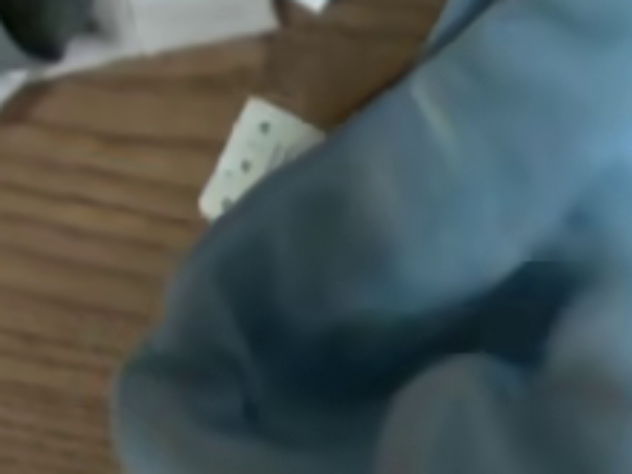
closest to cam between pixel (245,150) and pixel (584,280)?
pixel (584,280)

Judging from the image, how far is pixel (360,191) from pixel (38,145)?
0.076 m

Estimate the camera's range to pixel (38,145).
0.208 m

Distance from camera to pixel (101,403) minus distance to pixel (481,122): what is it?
0.052 m

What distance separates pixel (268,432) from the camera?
0.165 m

